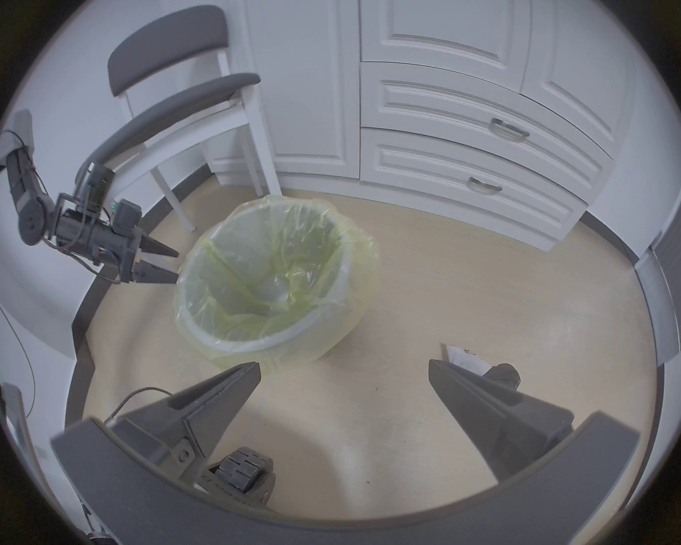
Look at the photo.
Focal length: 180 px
If I'm looking through this camera, how far away is the spot at (436, 425)? No need to be exact. Don't use digits.
Answer:
two hundred sixty-seven millimetres
Estimate the camera's range to the spot at (310, 184). No need to be exact. Don't use digits.
Answer:
six hundred ninety-four millimetres
Say whether the spot at (243, 422) is located less than 100 millimetres from the camera that shot this. Return a boolean.
Answer:
false
Quick one: depth of the spot at (422, 355)? No need to be exact. Don't use digits.
Answer:
three hundred fifty-one millimetres
Quick one: depth of the spot at (375, 337)? No need to be exact. Don't use digits.
Answer:
three hundred eighty-three millimetres
Let me know whether the spot at (265, 170) is farther from the camera than 160 millimetres. Return a boolean.
Answer:
true
Work out how far the spot at (335, 109) is from the camera's viewpoint. No need to be exact. Don't use digits.
Answer:
four hundred twenty-four millimetres
Work out how far the spot at (375, 337) is from the spot at (310, 184). No need to be exact. Don't use digits.
Answer:
six hundred fifteen millimetres
